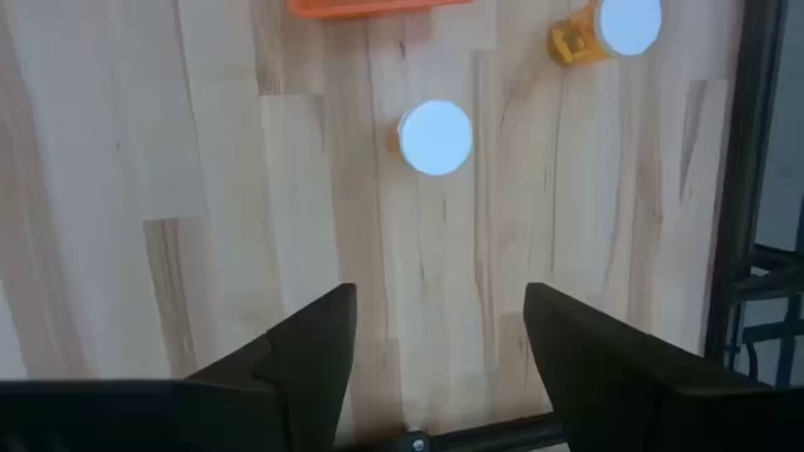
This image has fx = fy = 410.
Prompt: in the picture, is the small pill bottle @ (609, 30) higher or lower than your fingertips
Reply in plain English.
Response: In the picture, the small pill bottle @ (609, 30) appears higher than the fingertips.

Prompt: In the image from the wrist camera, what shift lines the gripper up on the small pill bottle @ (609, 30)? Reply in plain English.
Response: Pointing the fingers straight at the small pill bottle @ (609, 30) calls for a shift of 11.9 cm to the right and 8.3 cm up.

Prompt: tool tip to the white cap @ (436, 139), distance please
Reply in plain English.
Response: The white cap @ (436, 139) is located 15.3 cm from the end effector's fingertips.

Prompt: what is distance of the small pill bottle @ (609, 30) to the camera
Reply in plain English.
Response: The small pill bottle @ (609, 30) appears at a camera distance of 25.4 cm.

